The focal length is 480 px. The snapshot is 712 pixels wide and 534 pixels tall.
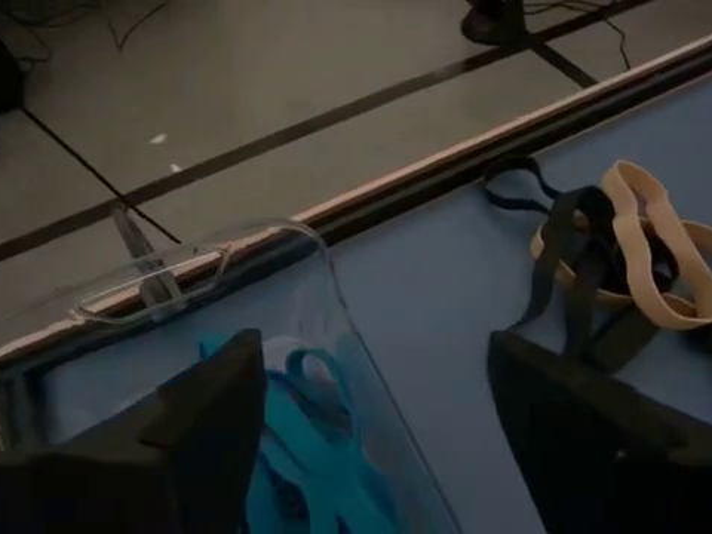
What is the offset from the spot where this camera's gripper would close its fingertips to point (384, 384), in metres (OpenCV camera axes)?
(0.012, 0.053, 0.190)

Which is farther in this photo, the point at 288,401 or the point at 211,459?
the point at 288,401

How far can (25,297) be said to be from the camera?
1337 millimetres

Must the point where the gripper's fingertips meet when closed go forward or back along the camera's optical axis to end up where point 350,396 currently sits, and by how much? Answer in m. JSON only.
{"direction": "forward", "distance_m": 0.180}

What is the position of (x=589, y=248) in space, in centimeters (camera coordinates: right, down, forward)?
(15.7, -1.2, 32.8)

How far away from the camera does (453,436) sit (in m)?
0.28

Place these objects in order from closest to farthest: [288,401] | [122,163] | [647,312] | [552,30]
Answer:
[288,401]
[647,312]
[122,163]
[552,30]

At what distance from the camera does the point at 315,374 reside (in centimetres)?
29.6

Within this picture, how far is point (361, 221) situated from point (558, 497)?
0.29 metres

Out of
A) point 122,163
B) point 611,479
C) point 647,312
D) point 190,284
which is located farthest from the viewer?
point 122,163

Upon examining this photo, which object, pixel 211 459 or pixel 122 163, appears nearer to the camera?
pixel 211 459

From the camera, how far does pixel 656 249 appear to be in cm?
32.5

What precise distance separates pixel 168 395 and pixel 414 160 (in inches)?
62.37

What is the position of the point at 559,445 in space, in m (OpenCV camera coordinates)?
(0.033, 0.029, 0.080)

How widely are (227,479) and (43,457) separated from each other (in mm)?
49

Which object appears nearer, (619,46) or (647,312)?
(647,312)

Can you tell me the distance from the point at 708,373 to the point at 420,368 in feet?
0.58

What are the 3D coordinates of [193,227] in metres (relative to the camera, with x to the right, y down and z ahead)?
(-0.503, -0.122, 1.467)

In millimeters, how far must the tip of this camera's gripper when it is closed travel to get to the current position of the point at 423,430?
193

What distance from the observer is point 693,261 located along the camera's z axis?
31.1 centimetres

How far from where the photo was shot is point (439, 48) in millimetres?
1933

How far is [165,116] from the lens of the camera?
175.8cm

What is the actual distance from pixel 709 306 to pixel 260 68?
6.196 ft

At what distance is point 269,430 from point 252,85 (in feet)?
5.97

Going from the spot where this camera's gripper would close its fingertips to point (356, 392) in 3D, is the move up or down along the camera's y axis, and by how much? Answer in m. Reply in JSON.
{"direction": "down", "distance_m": 0.057}

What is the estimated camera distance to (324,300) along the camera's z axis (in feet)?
1.09

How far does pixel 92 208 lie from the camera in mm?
1515
